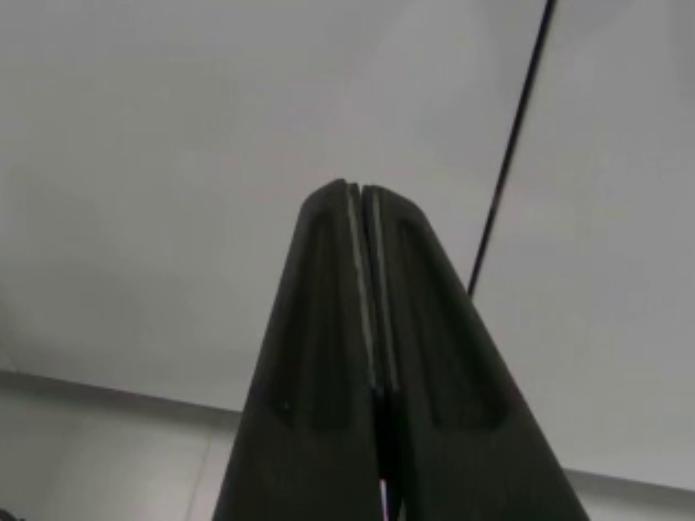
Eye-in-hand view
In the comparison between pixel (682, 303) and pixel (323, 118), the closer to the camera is pixel (323, 118).
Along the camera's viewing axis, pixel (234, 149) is 43.1 cm out.
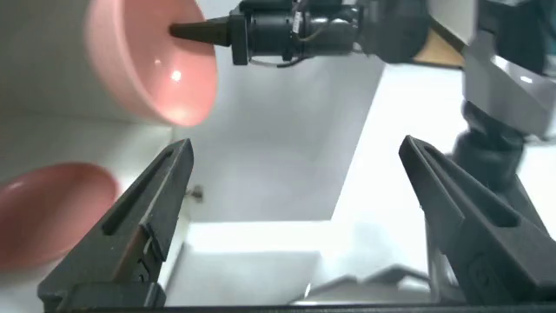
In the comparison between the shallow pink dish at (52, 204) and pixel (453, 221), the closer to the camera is pixel (453, 221).
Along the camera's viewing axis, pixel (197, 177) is 67.8 cm out.
